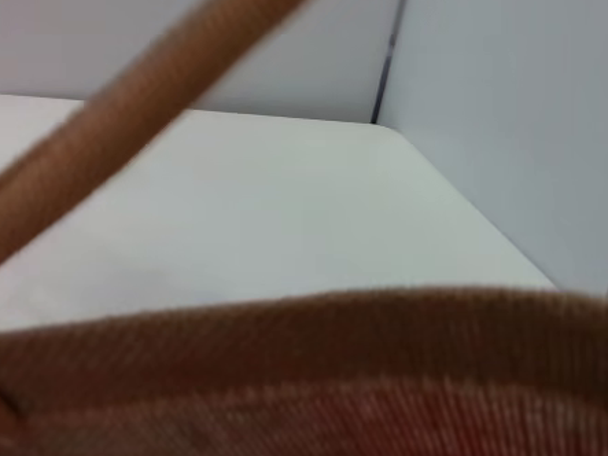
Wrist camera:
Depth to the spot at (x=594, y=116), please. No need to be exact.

0.57 meters.

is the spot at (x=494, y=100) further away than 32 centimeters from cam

Yes.

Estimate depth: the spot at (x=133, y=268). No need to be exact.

0.52 meters.

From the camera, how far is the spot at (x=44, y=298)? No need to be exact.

0.47 meters.

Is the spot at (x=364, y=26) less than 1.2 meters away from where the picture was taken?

Yes.

